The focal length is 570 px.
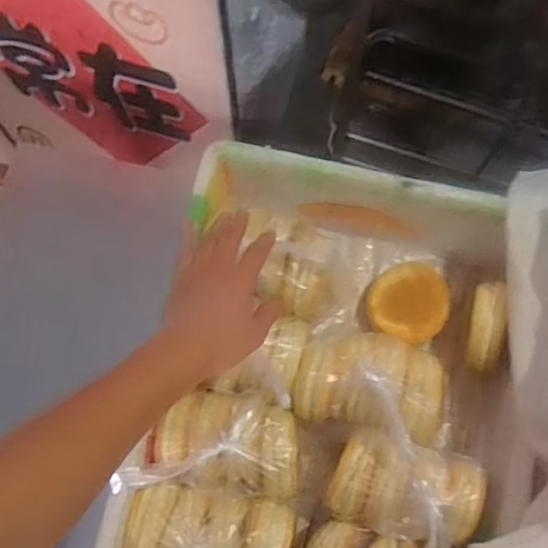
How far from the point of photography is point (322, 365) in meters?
0.61

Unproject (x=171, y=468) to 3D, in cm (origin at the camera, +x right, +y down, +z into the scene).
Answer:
(-10.7, 20.4, 57.1)

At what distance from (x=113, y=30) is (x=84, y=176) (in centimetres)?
52.7

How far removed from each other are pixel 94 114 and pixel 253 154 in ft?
1.54

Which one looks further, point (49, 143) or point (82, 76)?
point (49, 143)

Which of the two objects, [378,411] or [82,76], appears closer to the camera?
[378,411]

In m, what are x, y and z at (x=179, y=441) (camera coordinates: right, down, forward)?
(-0.102, 0.180, 0.592)

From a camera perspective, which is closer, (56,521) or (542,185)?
(56,521)

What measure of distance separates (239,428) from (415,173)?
38.96 inches

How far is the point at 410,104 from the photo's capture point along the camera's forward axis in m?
1.32

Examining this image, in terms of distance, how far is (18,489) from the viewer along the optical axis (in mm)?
360

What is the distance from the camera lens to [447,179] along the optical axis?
1.41 meters

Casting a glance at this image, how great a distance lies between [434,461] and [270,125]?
4.014ft

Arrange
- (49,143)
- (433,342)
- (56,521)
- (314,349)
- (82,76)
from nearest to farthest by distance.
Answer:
(56,521) < (314,349) < (433,342) < (82,76) < (49,143)

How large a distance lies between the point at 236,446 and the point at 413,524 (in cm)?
19.7

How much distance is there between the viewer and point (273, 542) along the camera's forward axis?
0.56 meters

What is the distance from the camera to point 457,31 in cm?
119.8

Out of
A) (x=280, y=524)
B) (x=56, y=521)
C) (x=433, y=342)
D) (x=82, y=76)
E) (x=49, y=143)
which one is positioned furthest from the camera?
(x=49, y=143)

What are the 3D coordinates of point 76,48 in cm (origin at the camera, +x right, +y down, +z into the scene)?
(-27.3, -30.2, 85.8)

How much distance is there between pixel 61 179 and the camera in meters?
1.27

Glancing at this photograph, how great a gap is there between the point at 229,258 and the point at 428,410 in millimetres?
266

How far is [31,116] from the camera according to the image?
115.3cm

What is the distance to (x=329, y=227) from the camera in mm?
750
